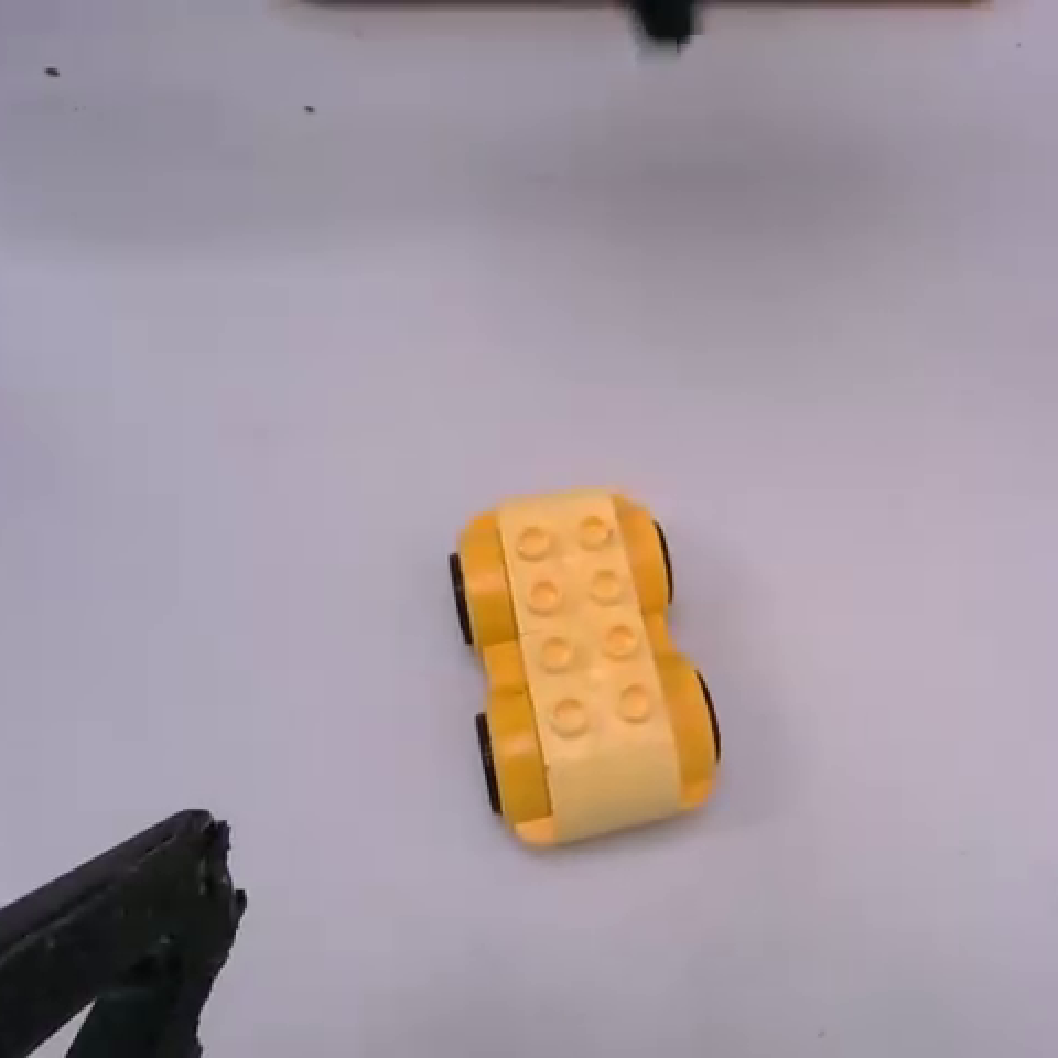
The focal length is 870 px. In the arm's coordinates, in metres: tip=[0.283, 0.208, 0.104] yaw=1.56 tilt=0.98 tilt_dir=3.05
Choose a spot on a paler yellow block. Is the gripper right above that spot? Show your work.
Paler yellow block: pixel (600, 732)
Going straight down, the gripper lands at: (590, 958)
Gap right in the picture ≈ 0.000 m
Gap up in the picture ≈ 0.045 m
Picture right, in the arm's axes = (cos(yaw), sin(yaw)) = (cos(1.56), sin(1.56)) = (0.011, 1.000)
Picture up, in the arm's axes = (-sin(yaw), cos(yaw)) = (-1.000, 0.011)
Move = gap right × picture right + gap up × picture up = 0.000 × (0.011, 1.000) + 0.045 × (-1.000, 0.011) = (-0.045, 0.000) m
Target = tip + move = (0.283, 0.208) + (-0.045, 0.000) = (0.238, 0.208) m
Length of the move = √((-0.045)² + 0.000²) = 0.045 m
Lined up (within 0.02 m)? 0.045 ≥ 0.02, so no
